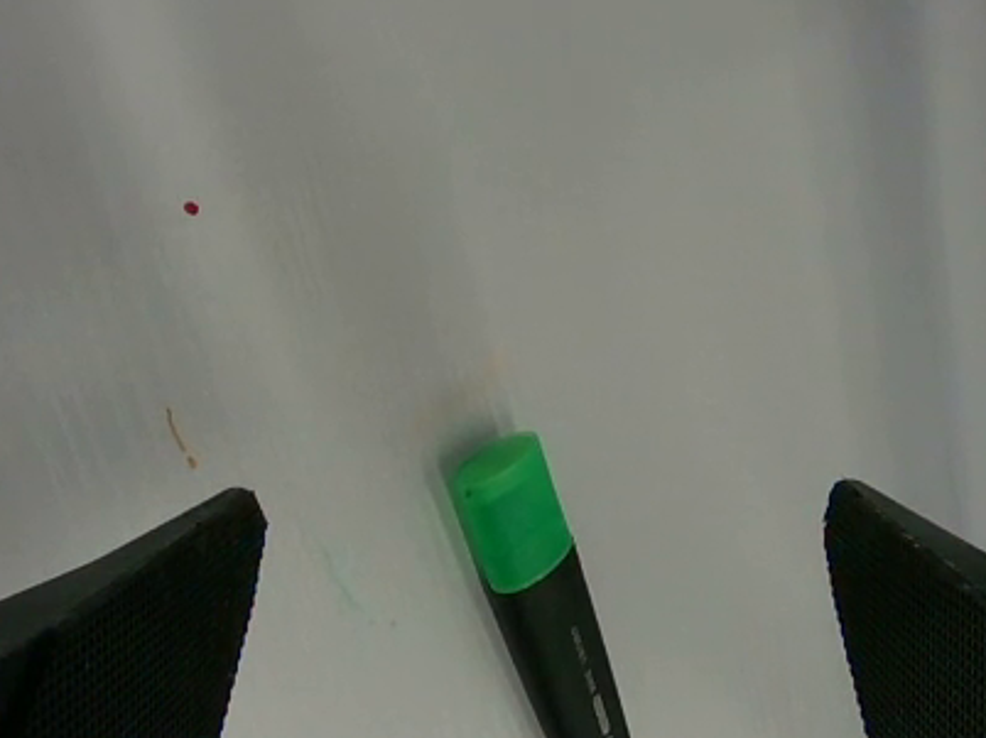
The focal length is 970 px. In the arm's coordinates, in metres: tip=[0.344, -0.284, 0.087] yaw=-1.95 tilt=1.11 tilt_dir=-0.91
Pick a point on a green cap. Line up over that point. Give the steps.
Green cap: pixel (501, 491)
Going straight down, the gripper lands at: (272, 477)
Error right in the image: about 0.053 m
Error up in the image: about -0.006 m
Image right, in the arm's axes = (cos(yaw), sin(yaw)) = (cos(-1.95), sin(-1.95)) = (-0.370, -0.929)
Image up, in the arm's axes = (-sin(yaw), cos(yaw)) = (0.929, -0.370)
Move = error right * image right + error up * image up = 0.053 * (-0.370, -0.929) + (-0.006) * (0.929, -0.370) = (-0.025, -0.047) m
New position = tip + move = (0.344, -0.284) + (-0.025, -0.047) = (0.319, -0.331) m
Distance to move = sqrt((-0.025)^2 + (-0.047)^2) = 0.053 m
Lined up before moving (within 0.02 m)? 0.053 >= 0.02, so no
